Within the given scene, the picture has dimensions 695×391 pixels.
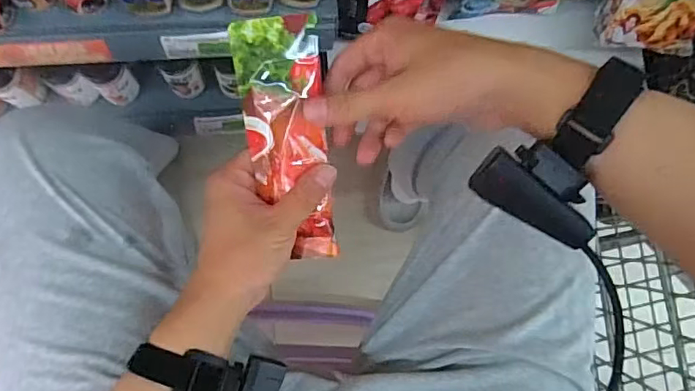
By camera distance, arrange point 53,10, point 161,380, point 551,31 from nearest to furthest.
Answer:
1. point 161,380
2. point 53,10
3. point 551,31

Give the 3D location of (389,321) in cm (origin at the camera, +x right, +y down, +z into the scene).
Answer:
(3.8, 11.4, 48.7)

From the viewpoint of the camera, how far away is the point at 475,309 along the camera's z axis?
0.441 meters

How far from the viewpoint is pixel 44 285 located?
389 millimetres

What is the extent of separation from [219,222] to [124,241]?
101 mm

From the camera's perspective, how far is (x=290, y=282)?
971 mm

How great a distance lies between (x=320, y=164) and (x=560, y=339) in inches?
9.33

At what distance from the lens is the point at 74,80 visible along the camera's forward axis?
2.368 feet

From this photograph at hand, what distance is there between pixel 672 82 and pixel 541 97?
777mm

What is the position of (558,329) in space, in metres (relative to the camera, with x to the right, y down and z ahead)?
(0.168, 0.107, 0.430)

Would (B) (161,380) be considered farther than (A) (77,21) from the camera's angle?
No

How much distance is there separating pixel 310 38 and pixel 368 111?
0.247 ft

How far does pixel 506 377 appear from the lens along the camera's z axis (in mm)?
415

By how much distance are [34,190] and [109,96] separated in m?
0.393

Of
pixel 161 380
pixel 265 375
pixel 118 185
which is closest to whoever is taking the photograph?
pixel 161 380

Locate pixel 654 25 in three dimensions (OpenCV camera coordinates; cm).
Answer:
(45.4, -25.2, 79.4)

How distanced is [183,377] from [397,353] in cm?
19.1

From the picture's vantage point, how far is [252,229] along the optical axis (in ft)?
1.238

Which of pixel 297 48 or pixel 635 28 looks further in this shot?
pixel 635 28

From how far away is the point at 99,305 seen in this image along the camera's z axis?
397 mm

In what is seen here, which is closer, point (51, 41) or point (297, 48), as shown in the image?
point (297, 48)

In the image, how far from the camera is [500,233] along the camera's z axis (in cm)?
45.0

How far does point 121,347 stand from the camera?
0.395 meters
